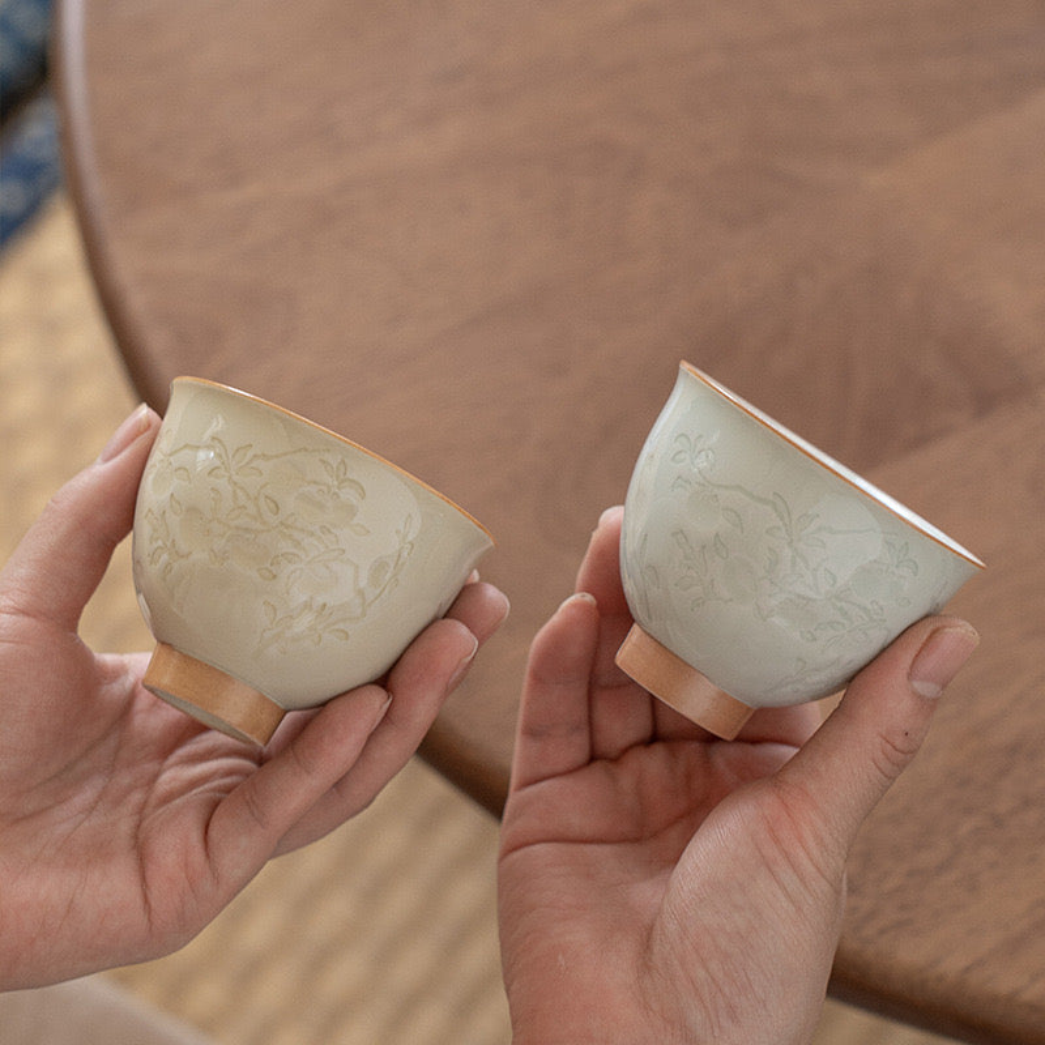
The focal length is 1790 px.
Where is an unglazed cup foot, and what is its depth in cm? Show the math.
Pixel: (212, 695)
Edge pixels: (149, 662), (274, 729)
Apparent size = sqrt((274 - 149)^2 + (729 - 662)^2) = 142 px
True size ≈ 3.1 cm
Distance = focal length * true size / apparent size = 1790 * 3.1 / 142 = 39.1 cm
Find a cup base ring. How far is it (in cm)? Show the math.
Pixel: (681, 685)
Edge pixels: (622, 643), (741, 728)
Apparent size = sqrt((741 - 622)^2 + (728 - 643)^2) = 146 px
True size ≈ 3.2 cm
Distance = focal length * true size / apparent size = 1790 * 3.2 / 146 = 39.2 cm
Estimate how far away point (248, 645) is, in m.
0.374
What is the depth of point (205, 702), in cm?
38.6
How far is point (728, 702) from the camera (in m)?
0.393
